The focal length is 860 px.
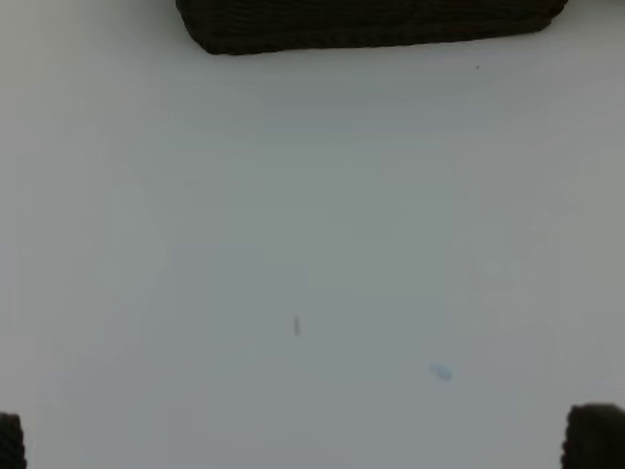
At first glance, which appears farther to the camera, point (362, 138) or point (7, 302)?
point (362, 138)

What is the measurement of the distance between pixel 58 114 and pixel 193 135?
8.0 centimetres

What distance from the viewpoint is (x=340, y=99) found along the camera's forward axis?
523 mm

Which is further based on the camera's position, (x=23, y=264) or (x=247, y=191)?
(x=247, y=191)

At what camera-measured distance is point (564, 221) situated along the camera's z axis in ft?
1.594

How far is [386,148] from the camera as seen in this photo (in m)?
0.504

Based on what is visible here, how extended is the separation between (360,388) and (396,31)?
0.777ft

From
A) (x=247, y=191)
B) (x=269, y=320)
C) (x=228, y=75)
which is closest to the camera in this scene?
(x=269, y=320)

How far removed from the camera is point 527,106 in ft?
1.750

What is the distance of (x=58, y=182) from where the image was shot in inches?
18.40

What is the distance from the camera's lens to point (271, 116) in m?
0.509

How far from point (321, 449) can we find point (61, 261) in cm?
16.4

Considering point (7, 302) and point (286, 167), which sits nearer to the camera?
point (7, 302)

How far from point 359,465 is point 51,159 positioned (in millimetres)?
237

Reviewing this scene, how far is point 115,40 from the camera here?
20.98 inches

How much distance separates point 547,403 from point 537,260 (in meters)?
0.082

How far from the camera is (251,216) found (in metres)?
0.467

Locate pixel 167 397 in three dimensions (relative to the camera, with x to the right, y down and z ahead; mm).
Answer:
(-68, 77, 403)

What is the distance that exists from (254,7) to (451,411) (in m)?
0.250

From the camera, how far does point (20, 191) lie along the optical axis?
46.1cm

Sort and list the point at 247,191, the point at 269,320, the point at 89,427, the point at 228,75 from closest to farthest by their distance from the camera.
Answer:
the point at 89,427 → the point at 269,320 → the point at 247,191 → the point at 228,75

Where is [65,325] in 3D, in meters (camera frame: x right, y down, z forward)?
(-0.121, 0.045, 0.419)

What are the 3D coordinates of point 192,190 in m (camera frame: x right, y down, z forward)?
(-0.067, -0.024, 0.473)
